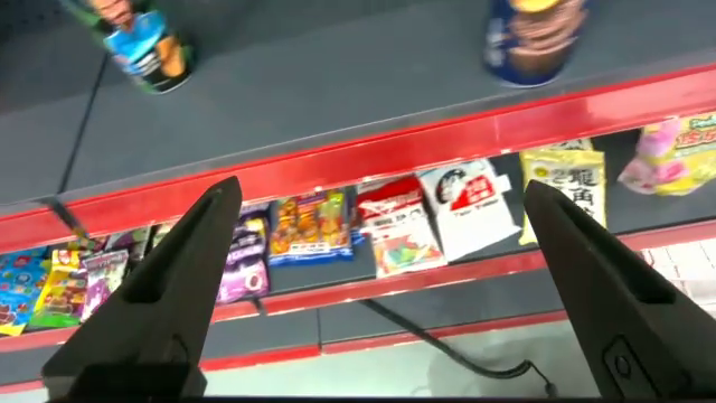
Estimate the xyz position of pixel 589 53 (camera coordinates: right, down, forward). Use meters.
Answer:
(0.179, -0.121, 0.279)

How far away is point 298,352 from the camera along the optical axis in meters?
1.028

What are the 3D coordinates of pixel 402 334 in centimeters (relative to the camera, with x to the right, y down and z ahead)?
(12.3, 33.4, 98.4)

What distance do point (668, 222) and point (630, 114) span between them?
18.20 inches

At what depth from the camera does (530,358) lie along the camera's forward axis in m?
1.004

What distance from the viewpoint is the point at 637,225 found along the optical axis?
2.011ft

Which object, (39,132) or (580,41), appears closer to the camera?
(580,41)

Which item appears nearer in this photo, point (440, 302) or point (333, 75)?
point (333, 75)

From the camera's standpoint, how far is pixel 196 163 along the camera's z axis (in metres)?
0.310

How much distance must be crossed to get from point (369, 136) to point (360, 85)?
53mm

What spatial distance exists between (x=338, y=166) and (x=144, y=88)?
230 mm

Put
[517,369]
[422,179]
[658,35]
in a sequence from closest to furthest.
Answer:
1. [658,35]
2. [422,179]
3. [517,369]

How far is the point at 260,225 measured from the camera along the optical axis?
2.374 feet

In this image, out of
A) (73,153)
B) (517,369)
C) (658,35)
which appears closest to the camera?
(658,35)

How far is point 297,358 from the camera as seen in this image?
1.048m

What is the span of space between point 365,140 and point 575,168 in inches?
20.65

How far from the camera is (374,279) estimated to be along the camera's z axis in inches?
25.71

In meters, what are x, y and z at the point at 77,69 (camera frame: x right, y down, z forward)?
(-0.325, -0.164, 0.424)

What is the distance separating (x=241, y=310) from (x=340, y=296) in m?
0.197

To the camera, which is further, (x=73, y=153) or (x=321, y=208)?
(x=321, y=208)

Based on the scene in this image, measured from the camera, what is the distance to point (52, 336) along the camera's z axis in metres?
0.739

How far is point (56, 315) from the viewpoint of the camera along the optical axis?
0.731 metres

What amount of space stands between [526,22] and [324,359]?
3.348ft
